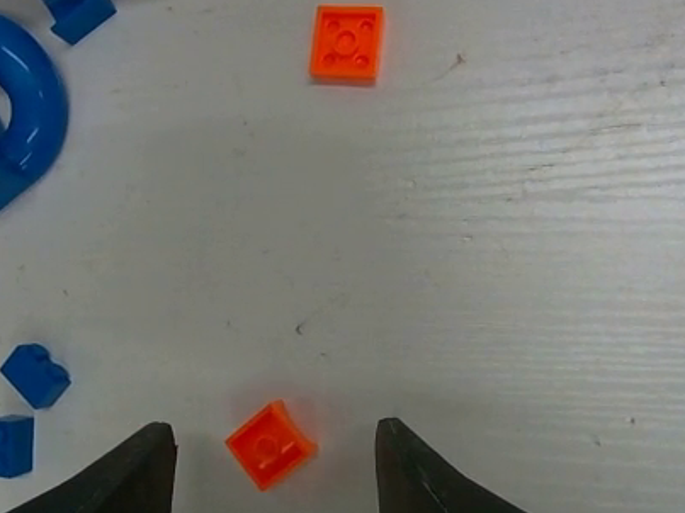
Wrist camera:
- tool tip to the small red lego brick seen at (269, 445), distance please
- 0.016 metres
- How far is the blue brick seen at (9, 432) from my fingertips?
- 0.080 metres
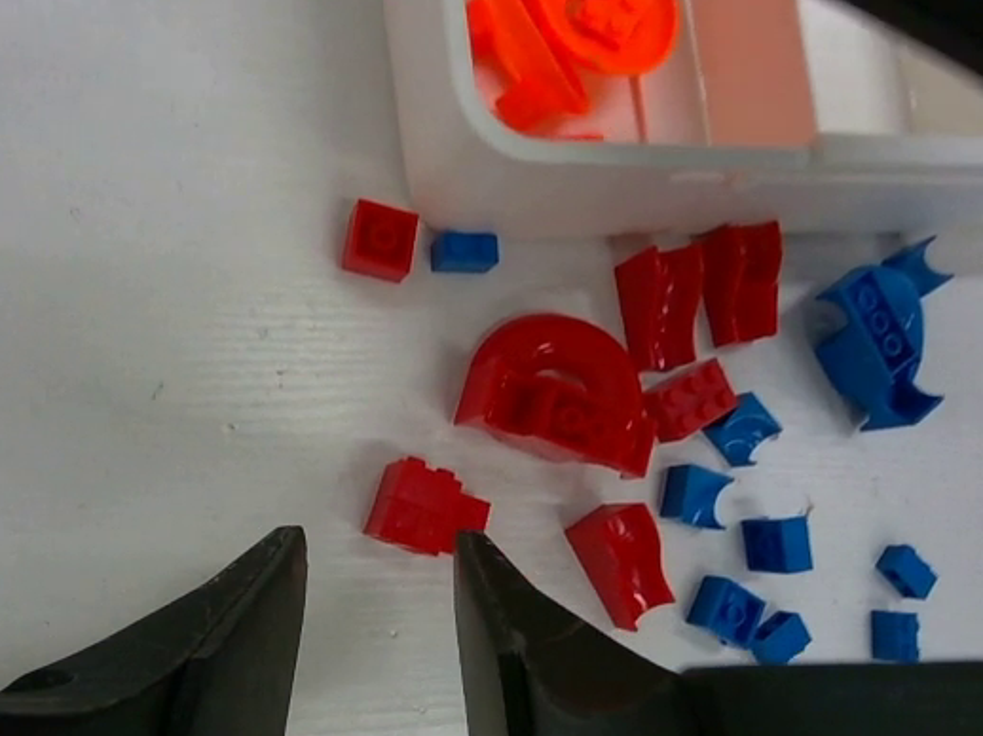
- tool tip to the blue brick seen at (900, 566), distance please
- 0.179 metres
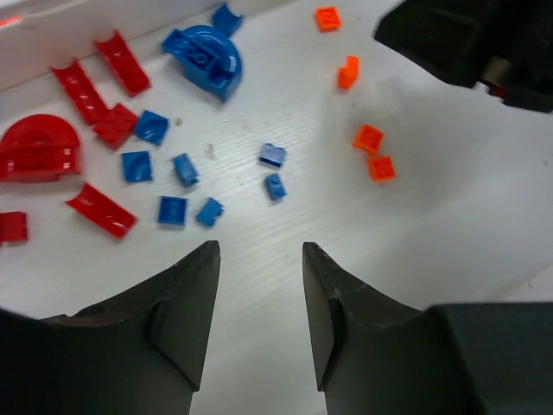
- tool tip to the white tray seen at (460, 228), distance please
- 0.168 metres
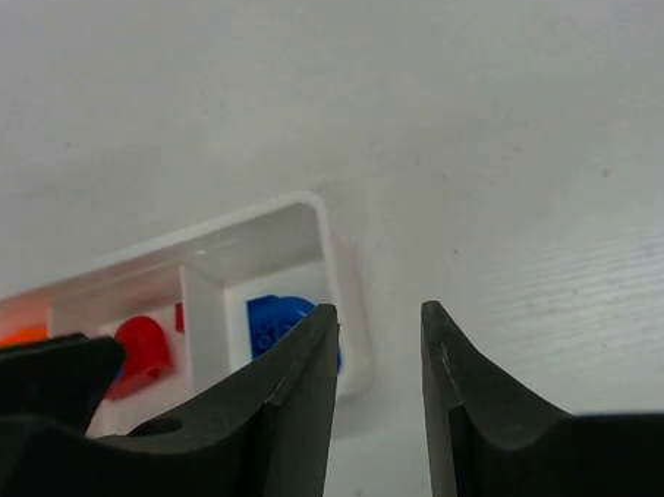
- tool tip to the white three-compartment tray seen at (276, 247), distance please
- 0.168 metres
